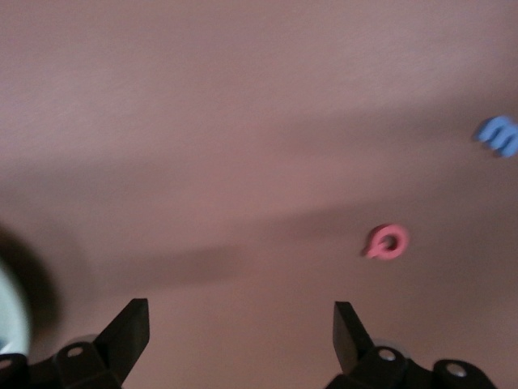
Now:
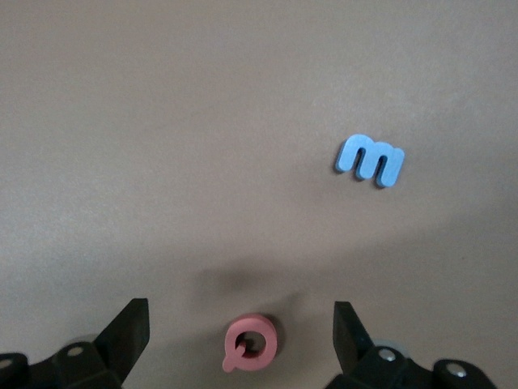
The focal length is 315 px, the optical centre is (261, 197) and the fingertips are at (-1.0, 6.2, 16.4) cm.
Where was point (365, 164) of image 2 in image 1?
[497, 138]
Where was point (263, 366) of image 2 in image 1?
[396, 255]
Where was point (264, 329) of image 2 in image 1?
[402, 233]
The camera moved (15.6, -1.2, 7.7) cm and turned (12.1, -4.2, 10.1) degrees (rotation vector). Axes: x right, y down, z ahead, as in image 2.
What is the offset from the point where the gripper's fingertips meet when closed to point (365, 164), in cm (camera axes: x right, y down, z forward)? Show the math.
In image 1: (497, 138)
Lens distortion: small
With the camera's turn undone = (497, 138) rotated by (-12.1, 4.2, -10.1) degrees = (518, 160)
Parallax in x = 518 − 365 = 153 px
Pixels from centre = 518 − 261 = 257 px
Depth = (focal length × move right − pixels from centre × move ahead) ÷ parallax = (315 × 15.6 − 257 × 7.7) ÷ 153 = (4914 − 1978.9) ÷ 153 = 2935.1 ÷ 153 = 19.2 cm
Right of the camera = (x − centre x) × depth ÷ focal length = (365 − 261) × 19.2 ÷ 315 = 6.3 cm
Down from the camera = (y − centre y) × depth ÷ focal length = (164 − 197) × 19.2 ÷ 315 = -2.0 cm
From the fingertips = (right, down, depth) − fingertips = (6.3, -2.0, 19.2) − (-1.0, 6.2, 16.4) = (7.3, -8.2, 2.8) cm
Would closing now pinch that exact spot? no
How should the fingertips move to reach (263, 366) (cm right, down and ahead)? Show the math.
In image 1: (396, 255)
Lens distortion: small
With the camera's turn undone = (396, 255) rotated by (-12.1, 4.2, -10.1) degrees = (448, 301)
Parallax in x = 448 − 263 = 185 px
Pixels from centre = 448 − 261 = 187 px
Depth = (focal length × move right − pixels from centre × move ahead) ÷ parallax = (315 × 15.6 − 187 × 7.7) ÷ 185 = (4914 − 1439.9) ÷ 185 = 3474.1 ÷ 185 = 18.8 cm
Right of the camera = (x − centre x) × depth ÷ focal length = (263 − 261) × 18.8 ÷ 315 = 0.1 cm
Down from the camera = (y − centre y) × depth ÷ focal length = (366 − 197) × 18.8 ÷ 315 = 10.1 cm
From the fingertips = (right, down, depth) − fingertips = (0.1, 10.1, 18.8) − (-1.0, 6.2, 16.4) = (1.1, 3.9, 2.4) cm
Would closing now pinch that exact spot? no
